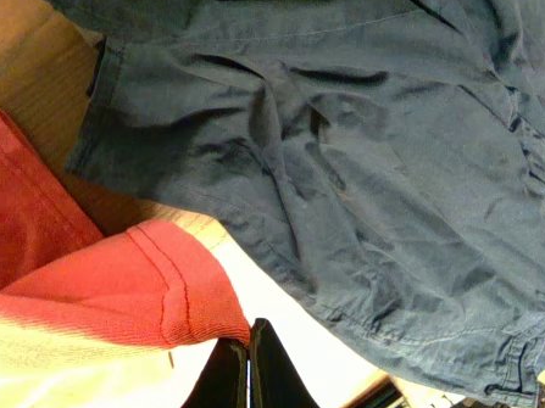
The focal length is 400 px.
Input: Is the navy garment at (409,172) less than 50 cm away from where the picture was taken?
Output: Yes.
Input: Which is nearer in depth, the point at (21,200) or the point at (299,335)?
Output: The point at (21,200).
Input: Give me the depth of the point at (441,284).
Output: 29.8 cm.
Input: how far is it the navy garment at (409,172) to the point at (299,335)
Output: 17.8 cm.
Input: Depth estimate for the point at (3,93), please.
Output: 23.5 cm.
Input: What's the as-the-crow-flies distance from the point at (441,284) to the point at (479,227)?
Output: 6.1 cm.
